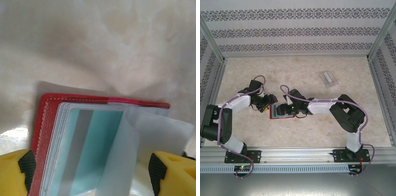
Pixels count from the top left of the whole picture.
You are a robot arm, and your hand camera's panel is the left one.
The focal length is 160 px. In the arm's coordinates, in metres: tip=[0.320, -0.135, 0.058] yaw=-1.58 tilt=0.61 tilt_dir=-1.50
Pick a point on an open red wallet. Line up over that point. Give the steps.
Open red wallet: at (44, 118)
Spot straight below the gripper: (67, 132)
Gap right in the image ≈ -0.014 m
Gap up in the image ≈ 0.013 m
Image right, in the arm's axes = (cos(yaw), sin(yaw)) = (cos(-1.58), sin(-1.58)) = (-0.009, -1.000)
Image up, in the arm's axes = (-sin(yaw), cos(yaw)) = (1.000, -0.009)
Move = gap right · image right + gap up · image up = -0.014 · (-0.009, -1.000) + 0.013 · (1.000, -0.009) = (0.013, 0.014) m
Target = tip + move = (0.320, -0.135) + (0.013, 0.014) = (0.333, -0.121) m
Distance to move = √(0.013² + 0.014²) = 0.019 m
Lined up before the move (within 0.02 m)? 0.019 < 0.02, so yes
